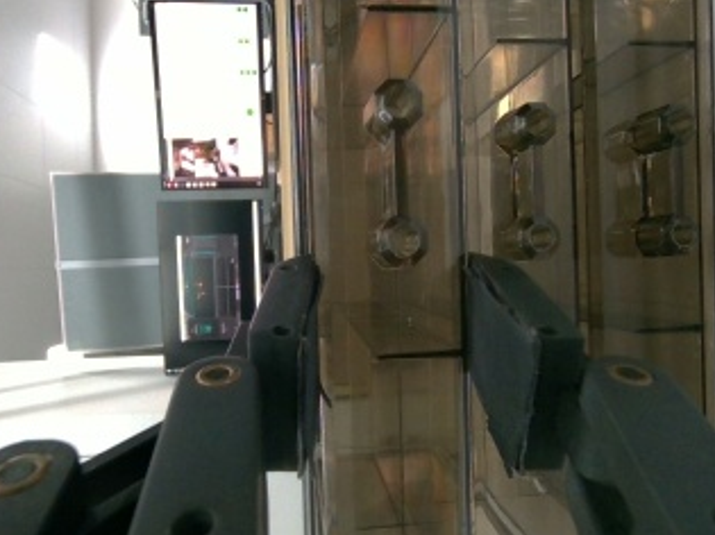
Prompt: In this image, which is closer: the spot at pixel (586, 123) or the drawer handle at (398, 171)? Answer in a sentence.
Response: That would be the drawer handle at (398, 171).

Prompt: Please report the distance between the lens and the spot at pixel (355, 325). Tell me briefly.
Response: Estimated at 9.4 centimeters.

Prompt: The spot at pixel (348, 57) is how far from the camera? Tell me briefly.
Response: Roughly 9.3 centimeters from the viewpoint.

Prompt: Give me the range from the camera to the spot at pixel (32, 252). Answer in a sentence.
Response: It's 283.0 centimeters away.

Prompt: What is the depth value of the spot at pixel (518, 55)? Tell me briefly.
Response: Approximately 9.7 centimeters.

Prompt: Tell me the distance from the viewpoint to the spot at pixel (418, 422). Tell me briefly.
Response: Depth: 9.6 centimeters.

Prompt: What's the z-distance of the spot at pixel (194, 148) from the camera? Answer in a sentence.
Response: Its depth is about 153.5 centimeters.

